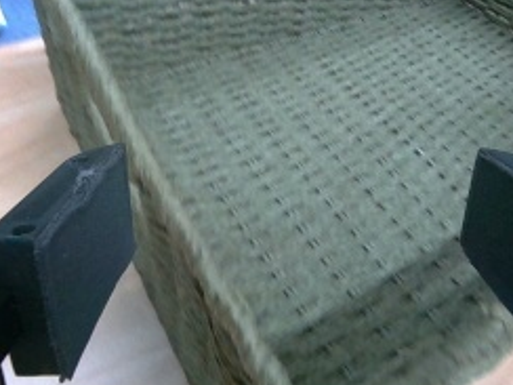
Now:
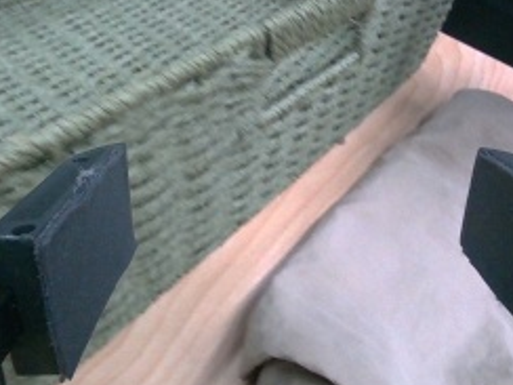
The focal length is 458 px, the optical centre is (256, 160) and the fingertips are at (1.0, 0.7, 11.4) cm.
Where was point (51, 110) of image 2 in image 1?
[313, 163]
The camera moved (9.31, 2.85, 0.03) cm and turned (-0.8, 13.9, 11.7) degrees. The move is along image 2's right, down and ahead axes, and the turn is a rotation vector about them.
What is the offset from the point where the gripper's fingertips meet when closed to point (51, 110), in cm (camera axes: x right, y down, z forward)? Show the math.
Match in image 1: (313, 163)
Lens distortion: small
With the camera's turn undone = (313, 163) rotated by (0.8, -13.9, -11.7) degrees = (201, 156)
Shift in x = 201 - 51 = 150 px
Pixels from centre = 201 - 256 = -55 px
Depth = (focal length · move right - pixels from centre · move ahead) / shift = (458 · 9.31 - (-55) · 0.03) / 150 = (4263.98 - (-1.65)) / 150 = 4265.63 / 150 = 28.4 cm
Right of the camera = (x - centre x) · depth / focal length = (51 - 256) · 28.4 / 458 = -12.7 cm
Down from the camera = (y - centre y) · depth / focal length = (110 - 160) · 28.4 / 458 = -3.1 cm
Offset = (right, down, depth) - fingertips = (-12.7, -3.1, 28.4) - (1.0, 0.7, 11.4) = (-13.7, -3.8, 17.0) cm
If I closed now, would that point be between the fingertips? no
